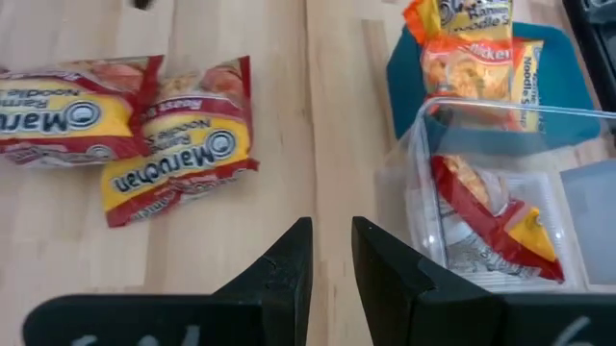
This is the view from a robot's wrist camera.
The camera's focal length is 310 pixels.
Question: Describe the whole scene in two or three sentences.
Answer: Two red and yellow snack packets lie on a light wooden surface at the left. On the right, a teal container holds orange and yellow packets, and a clear container beside it holds a red and yellow one. The black fingers of a gripper reach in from the bottom edge.

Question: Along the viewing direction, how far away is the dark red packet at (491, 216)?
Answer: ~7.6 in

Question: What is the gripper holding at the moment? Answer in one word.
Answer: Nothing

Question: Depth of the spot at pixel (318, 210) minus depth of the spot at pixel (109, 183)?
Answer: ~2.0 in

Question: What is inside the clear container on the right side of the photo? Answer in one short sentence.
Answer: A red and yellow packet is in the clear container.

